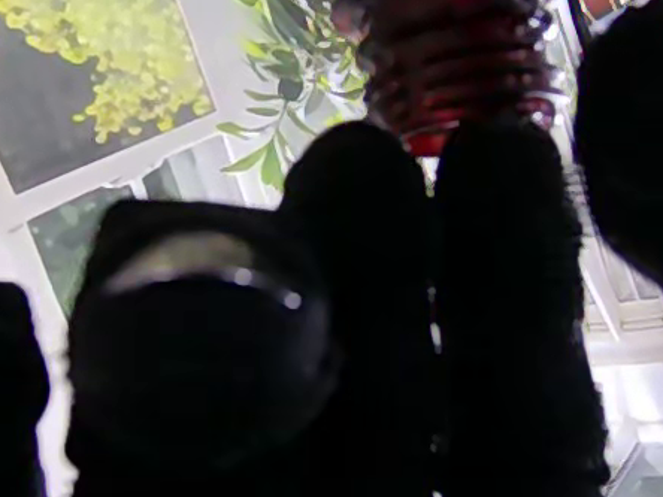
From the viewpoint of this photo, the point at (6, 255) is 50.6 centimetres away.
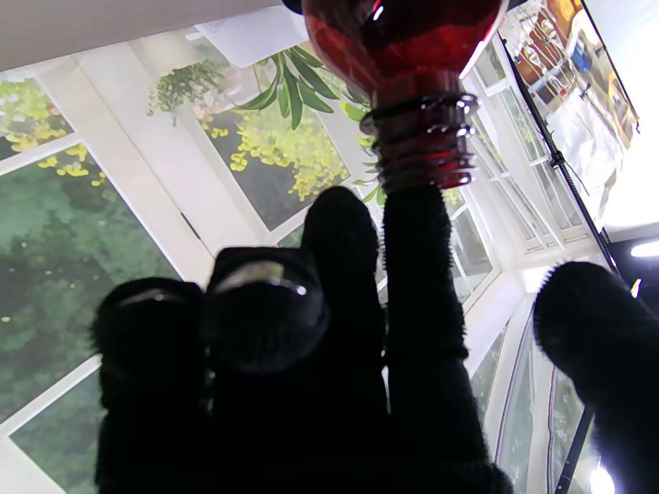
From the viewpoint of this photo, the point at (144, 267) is 42.1 centimetres away.
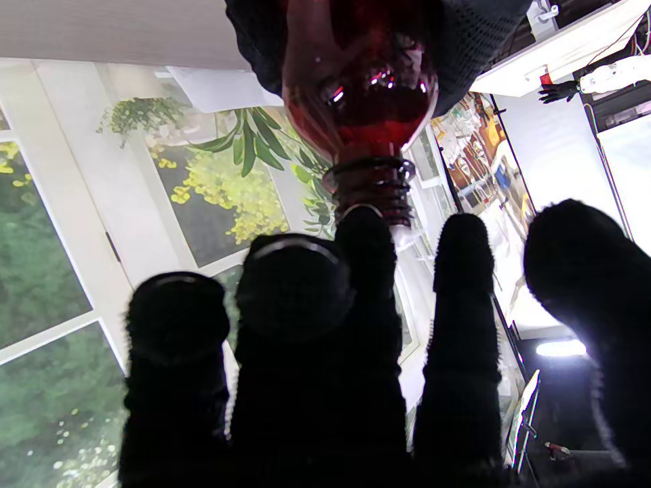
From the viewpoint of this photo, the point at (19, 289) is 37.2 centimetres away.
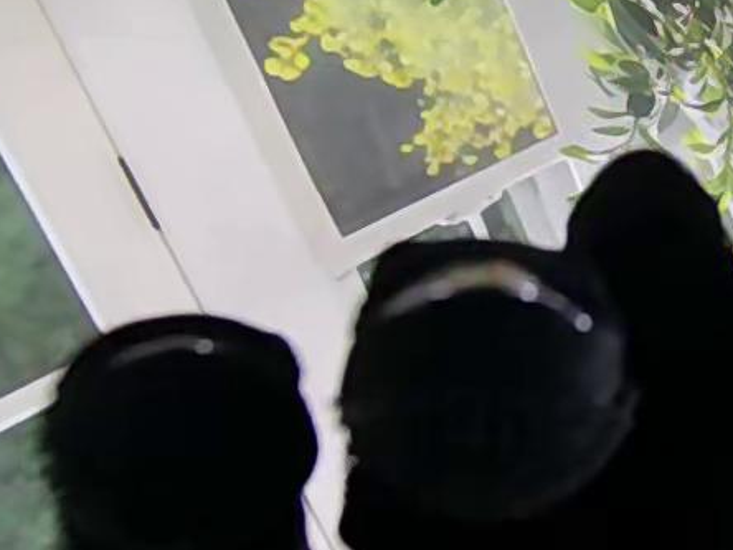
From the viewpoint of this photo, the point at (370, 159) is 55.6 centimetres away.
